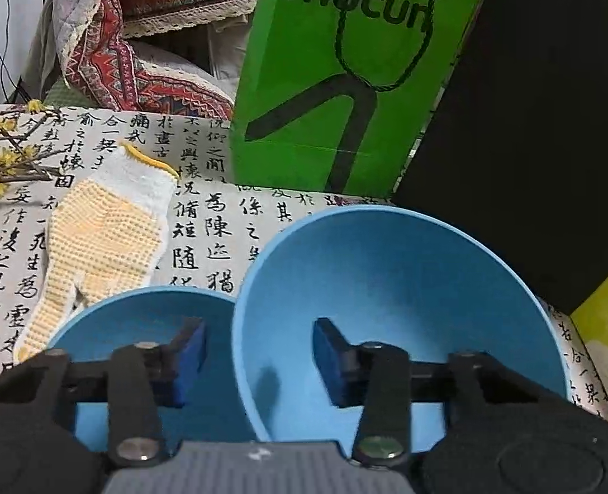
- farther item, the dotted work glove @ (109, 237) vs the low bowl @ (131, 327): the dotted work glove
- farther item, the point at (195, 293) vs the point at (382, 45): the point at (382, 45)
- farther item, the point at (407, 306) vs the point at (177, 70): the point at (177, 70)
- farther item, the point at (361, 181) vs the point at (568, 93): the point at (361, 181)
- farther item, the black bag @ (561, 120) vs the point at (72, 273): the black bag @ (561, 120)
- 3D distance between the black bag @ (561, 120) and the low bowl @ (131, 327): 0.373 meters
